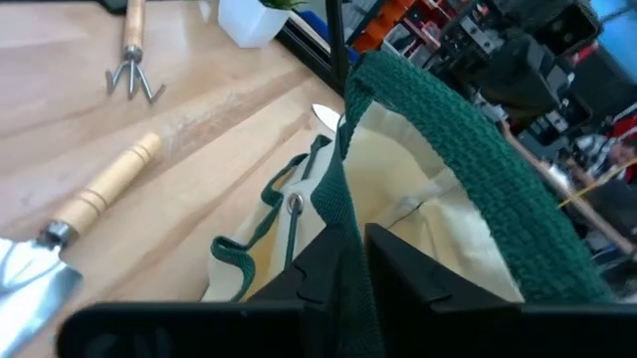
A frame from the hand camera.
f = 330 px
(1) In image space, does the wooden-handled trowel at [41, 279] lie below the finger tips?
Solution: yes
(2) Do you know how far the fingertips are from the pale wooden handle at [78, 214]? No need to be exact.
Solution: 16 cm
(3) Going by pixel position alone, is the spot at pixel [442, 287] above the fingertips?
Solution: no
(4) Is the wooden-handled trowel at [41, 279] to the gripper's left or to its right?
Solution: left
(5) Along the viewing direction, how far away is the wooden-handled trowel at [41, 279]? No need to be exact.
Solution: 16 cm
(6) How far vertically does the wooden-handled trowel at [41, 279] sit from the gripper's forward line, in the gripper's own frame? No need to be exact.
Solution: down 5 cm
